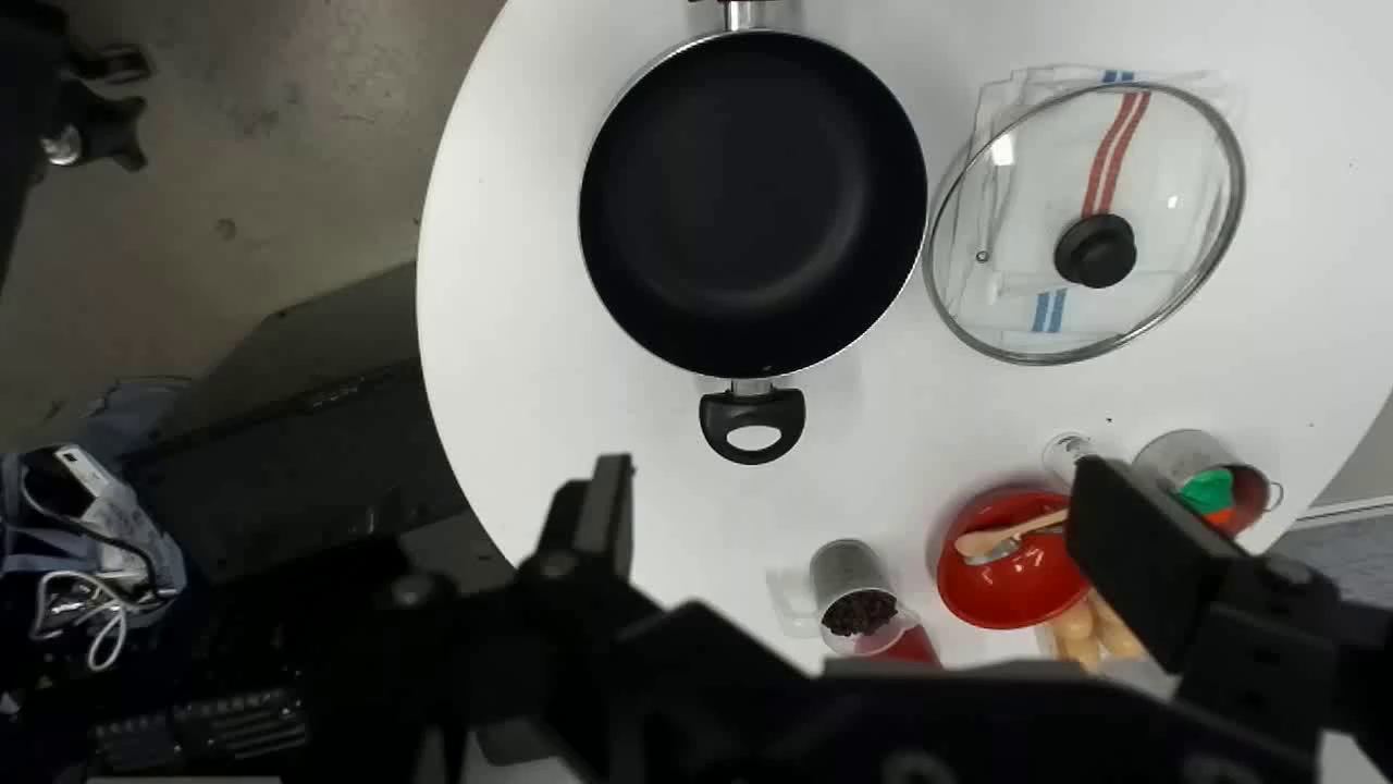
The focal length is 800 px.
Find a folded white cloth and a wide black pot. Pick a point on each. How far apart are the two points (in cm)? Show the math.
Folded white cloth: at (1038, 88), depth ≈ 62.8 cm
Wide black pot: at (751, 207), depth ≈ 66.0 cm
Offset in the image plane ≈ 24.0 cm
Depth offset = 66.0 − 62.8 = 3.2 cm
Total distance = √(offset in the image plane² + depth offset²) = √(24.0² + 3.2²) = 24.2 cm
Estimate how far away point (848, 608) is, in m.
0.778
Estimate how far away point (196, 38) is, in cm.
130.2
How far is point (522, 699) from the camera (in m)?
0.114
